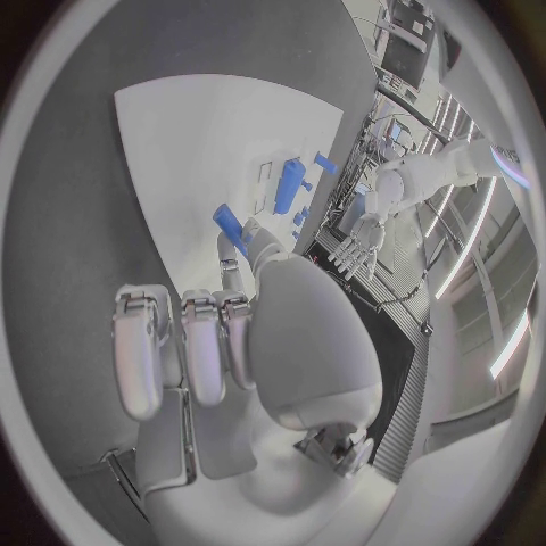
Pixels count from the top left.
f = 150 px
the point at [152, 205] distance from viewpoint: 8.7 centimetres
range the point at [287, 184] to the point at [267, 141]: 5.1 centimetres
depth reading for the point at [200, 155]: 9.8 centimetres
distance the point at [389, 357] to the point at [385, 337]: 15.2 centimetres
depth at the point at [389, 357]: 98.9 centimetres
